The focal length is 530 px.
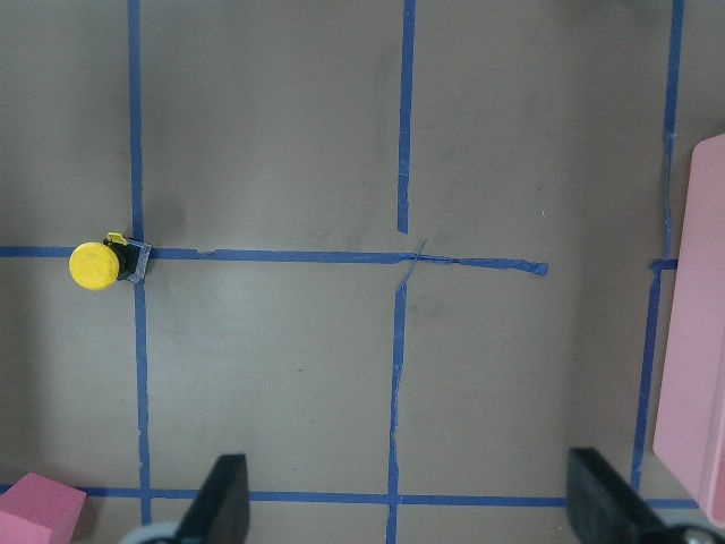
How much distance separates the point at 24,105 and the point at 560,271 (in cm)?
50.4

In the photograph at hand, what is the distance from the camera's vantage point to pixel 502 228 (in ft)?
1.567

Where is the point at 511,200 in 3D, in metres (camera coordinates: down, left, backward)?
(-0.067, -0.133, -0.474)

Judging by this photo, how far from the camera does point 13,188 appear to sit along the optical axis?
1.560 feet

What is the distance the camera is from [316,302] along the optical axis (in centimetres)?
48.8

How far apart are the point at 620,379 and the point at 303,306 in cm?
30.6

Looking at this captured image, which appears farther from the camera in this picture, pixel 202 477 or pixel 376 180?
pixel 202 477

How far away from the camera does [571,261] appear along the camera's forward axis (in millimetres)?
481

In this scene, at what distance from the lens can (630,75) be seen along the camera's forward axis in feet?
1.506

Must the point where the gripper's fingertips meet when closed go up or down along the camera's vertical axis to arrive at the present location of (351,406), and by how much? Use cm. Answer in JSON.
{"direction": "down", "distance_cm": 6.8}

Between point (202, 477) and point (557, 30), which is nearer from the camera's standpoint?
point (557, 30)

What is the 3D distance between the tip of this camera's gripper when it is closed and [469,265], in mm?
339

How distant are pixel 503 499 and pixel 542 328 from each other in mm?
174

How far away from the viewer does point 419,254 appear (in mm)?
481

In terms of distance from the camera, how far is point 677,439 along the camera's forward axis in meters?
0.461

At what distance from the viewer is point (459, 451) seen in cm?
50.6

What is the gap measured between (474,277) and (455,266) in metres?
0.019

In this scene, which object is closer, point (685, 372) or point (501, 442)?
point (685, 372)

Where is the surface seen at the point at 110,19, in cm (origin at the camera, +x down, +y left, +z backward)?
(-22.1, 22.1, -45.6)

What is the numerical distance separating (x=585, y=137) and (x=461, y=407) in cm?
27.1

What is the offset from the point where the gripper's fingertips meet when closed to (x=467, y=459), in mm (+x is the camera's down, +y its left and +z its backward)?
(121, -88, -347)

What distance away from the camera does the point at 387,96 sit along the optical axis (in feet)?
1.519

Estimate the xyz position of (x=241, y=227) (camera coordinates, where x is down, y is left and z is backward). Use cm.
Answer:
(-4.3, 11.1, -47.9)

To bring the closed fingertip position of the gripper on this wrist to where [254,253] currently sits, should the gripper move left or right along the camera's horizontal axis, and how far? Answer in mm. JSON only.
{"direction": "left", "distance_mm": 113}

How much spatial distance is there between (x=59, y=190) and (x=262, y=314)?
0.702ft
